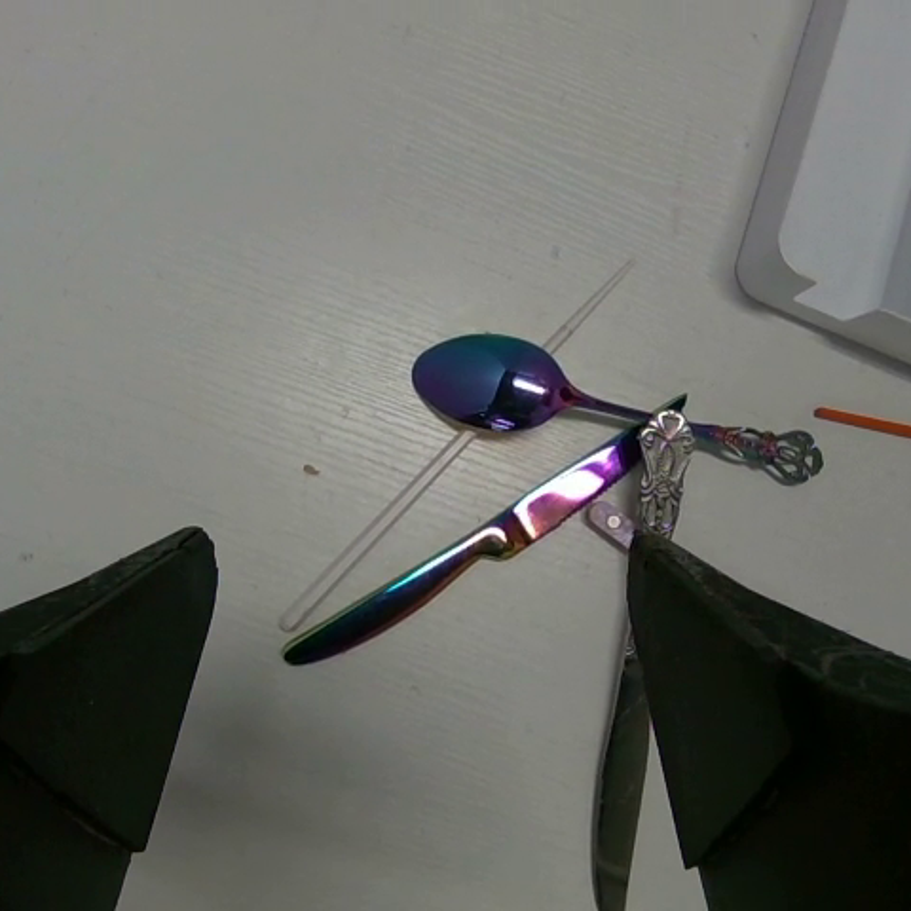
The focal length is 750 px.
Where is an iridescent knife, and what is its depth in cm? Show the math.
Location: (566, 492)
Edges: (297, 664), (640, 448)
Apparent size = √((640 - 297)² + (664 - 448)²) = 405 px
Actual size ≈ 18.2 cm
Depth = focal length × actual size / apparent size = 750 × 18.2 / 405 = 33.7 cm
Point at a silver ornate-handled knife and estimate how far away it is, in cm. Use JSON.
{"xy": [669, 441], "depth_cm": 34.5}
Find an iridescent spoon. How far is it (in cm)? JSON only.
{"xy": [483, 380], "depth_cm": 32.8}
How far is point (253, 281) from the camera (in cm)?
32.9
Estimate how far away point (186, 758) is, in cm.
30.6
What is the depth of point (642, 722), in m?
0.33
